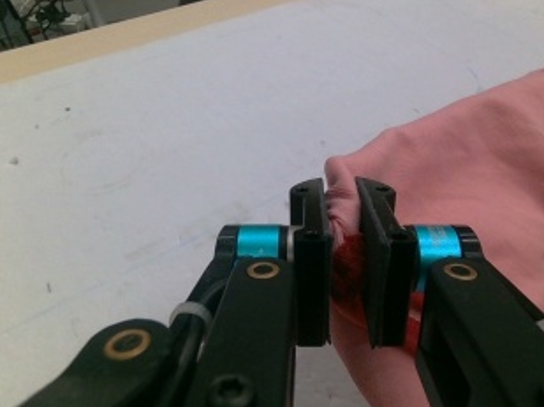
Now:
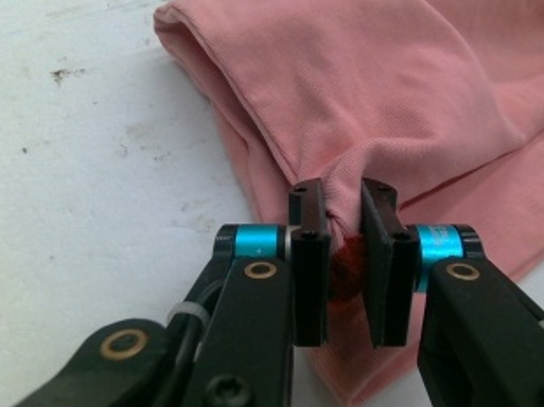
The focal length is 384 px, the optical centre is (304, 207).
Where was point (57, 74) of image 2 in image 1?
hidden
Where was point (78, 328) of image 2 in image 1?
out of view
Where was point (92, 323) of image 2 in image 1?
out of view
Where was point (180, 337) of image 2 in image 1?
on the gripper
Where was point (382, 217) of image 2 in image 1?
on the gripper
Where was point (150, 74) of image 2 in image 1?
hidden
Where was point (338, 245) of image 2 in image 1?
moved
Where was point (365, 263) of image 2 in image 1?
on the gripper
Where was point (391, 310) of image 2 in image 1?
on the gripper
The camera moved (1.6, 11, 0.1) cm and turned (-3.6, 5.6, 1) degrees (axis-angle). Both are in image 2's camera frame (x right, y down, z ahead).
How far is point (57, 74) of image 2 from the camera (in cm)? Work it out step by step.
Same point in image 1: hidden, so can't triangulate
Depth ≈ 16.3 cm
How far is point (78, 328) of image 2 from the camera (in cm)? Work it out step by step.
Same point in image 1: out of view, so can't triangulate
Depth ≈ 10.6 cm
